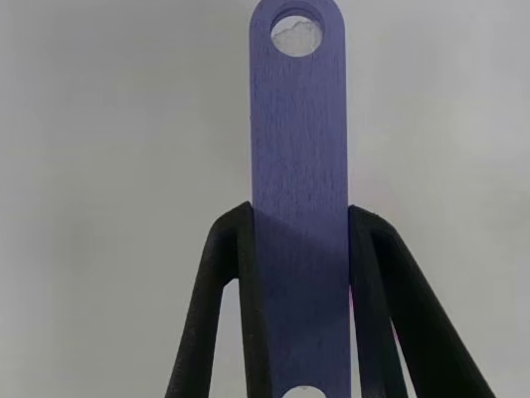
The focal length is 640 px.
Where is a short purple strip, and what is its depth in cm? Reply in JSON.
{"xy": [299, 149], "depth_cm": 11.8}
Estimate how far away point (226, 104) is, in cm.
19.4
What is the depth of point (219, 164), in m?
0.193
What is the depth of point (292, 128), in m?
0.118
